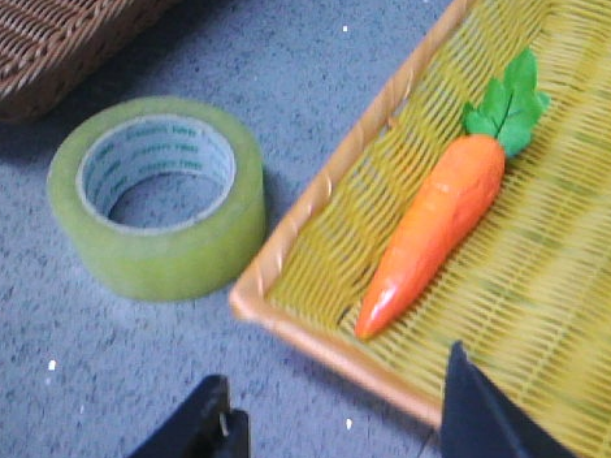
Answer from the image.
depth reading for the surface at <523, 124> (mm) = 370
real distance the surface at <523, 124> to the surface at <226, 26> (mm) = 234
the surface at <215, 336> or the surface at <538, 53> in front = surface at <215, 336>
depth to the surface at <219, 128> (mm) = 361
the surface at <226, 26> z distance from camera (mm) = 483
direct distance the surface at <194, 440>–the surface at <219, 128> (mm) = 288
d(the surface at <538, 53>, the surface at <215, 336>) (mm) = 300
